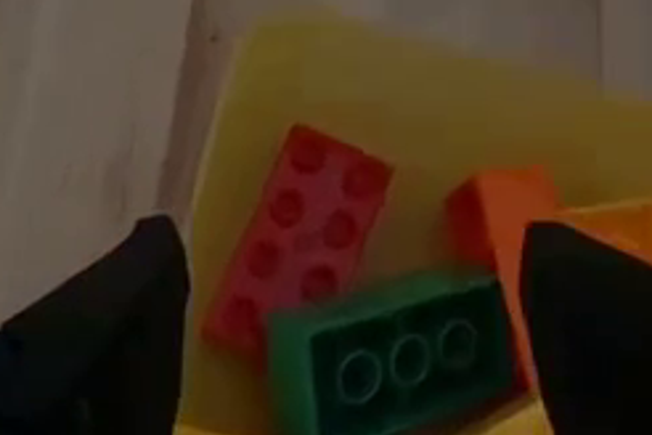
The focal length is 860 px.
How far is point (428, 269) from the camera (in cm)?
25.1
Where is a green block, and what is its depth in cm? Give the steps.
Position in the image: (388, 359)
Endpoints: (270, 396), (507, 328)
Apparent size = √((507 - 270)² + (396 - 328)²) = 247 px
True size ≈ 6.5 cm
Depth = focal length · true size / apparent size = 860 · 6.5 / 247 = 22.6 cm
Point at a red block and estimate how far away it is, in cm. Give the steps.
Position in the image: (292, 269)
Endpoints: (251, 356), (348, 147)
Apparent size = √((348 - 251)² + (356 - 147)²) = 230 px
True size ≈ 6.3 cm
Depth = focal length · true size / apparent size = 860 · 6.3 / 230 = 23.6 cm
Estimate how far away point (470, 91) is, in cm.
27.9
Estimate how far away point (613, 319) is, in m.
0.083
